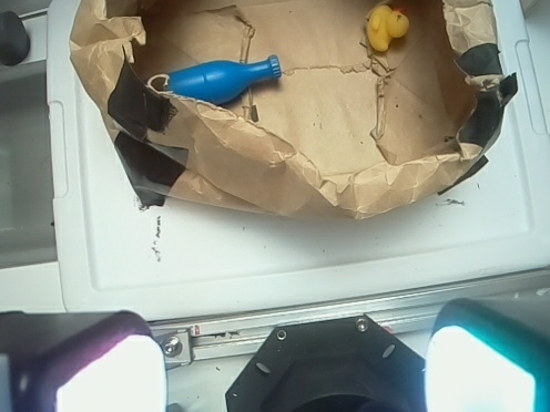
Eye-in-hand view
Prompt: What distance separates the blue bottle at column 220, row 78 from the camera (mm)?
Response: Roughly 281 mm.

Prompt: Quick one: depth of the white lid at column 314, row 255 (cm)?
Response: Roughly 29.1 cm.

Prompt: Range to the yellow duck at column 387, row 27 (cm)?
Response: Roughly 28.1 cm.

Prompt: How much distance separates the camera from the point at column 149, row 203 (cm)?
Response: Roughly 29.6 cm.

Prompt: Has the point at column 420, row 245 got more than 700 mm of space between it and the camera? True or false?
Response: False.

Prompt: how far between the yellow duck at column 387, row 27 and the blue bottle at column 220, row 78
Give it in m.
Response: Roughly 0.138 m.

